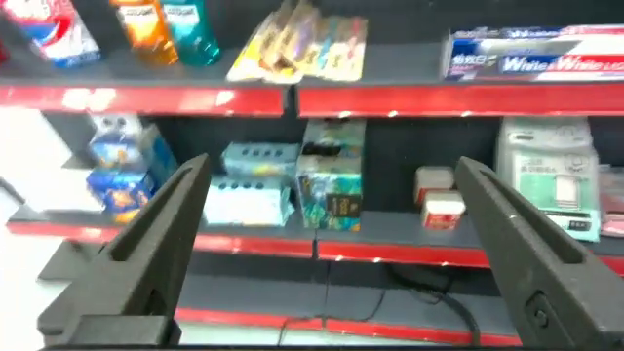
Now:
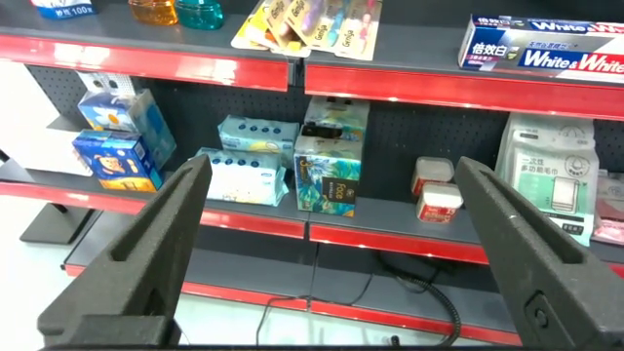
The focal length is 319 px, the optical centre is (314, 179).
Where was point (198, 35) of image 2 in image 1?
[197, 71]
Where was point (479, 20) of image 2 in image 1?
[457, 34]
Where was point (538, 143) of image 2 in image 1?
[535, 144]
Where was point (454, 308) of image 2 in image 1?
[472, 317]
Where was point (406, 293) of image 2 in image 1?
[421, 305]
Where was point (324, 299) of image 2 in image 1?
[338, 317]
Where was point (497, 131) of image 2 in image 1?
[491, 136]
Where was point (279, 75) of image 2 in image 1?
[273, 101]
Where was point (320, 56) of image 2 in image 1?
[311, 79]
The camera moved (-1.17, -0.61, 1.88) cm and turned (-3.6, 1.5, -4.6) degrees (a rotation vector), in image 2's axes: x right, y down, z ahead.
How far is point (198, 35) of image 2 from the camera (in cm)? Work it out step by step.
In image 1: (197, 71)
Lens distortion: small
Without the rotation = (197, 71) rotated by (3.6, -1.5, 4.6) degrees = (195, 37)
Disparity in x = 195 - 198 = -3 px, too small to triangulate
Depth by eye ≈ 49.1 cm
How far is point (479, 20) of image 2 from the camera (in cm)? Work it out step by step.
In image 1: (457, 34)
Lens distortion: small
Without the rotation = (457, 34) rotated by (3.6, -1.5, 4.6) degrees = (463, 23)
Disparity in x = 463 - 479 = -16 px
Pixels from centre = 463 - 314 = 149 px
Depth = (focal length * move right - pixels from centre * move ahead) / disparity = (319 * (-1.17) - 149 * 1.88) / (-16) = (-373.23 - 280.12) / (-16) = -653.35 / (-16) = 40.8 cm
